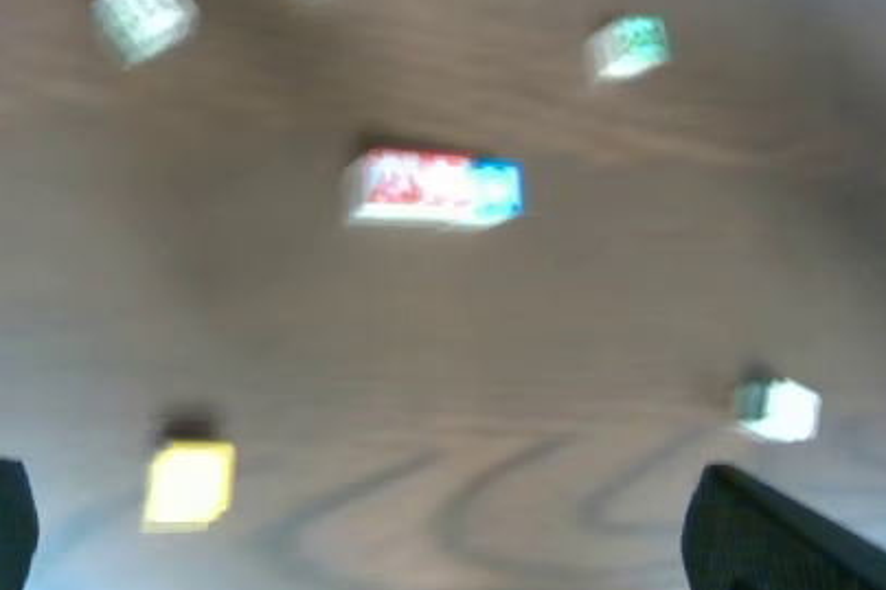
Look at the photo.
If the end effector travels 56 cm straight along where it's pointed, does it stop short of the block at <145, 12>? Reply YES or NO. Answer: NO
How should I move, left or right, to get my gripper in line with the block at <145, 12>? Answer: left
